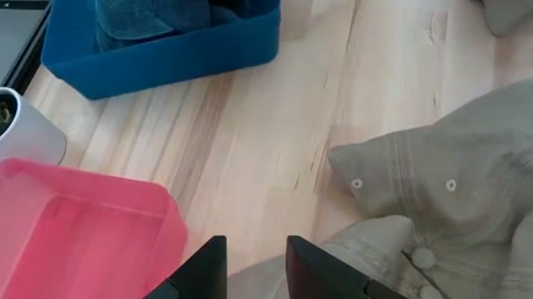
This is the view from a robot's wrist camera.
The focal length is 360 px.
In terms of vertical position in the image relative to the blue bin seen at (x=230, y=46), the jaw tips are further down.
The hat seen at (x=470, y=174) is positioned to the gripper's right.
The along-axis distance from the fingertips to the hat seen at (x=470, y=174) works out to 133 millimetres.
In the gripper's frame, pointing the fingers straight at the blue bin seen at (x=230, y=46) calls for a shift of 6 millimetres to the left and 72 millimetres up.
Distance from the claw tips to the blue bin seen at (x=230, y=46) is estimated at 304 millimetres.
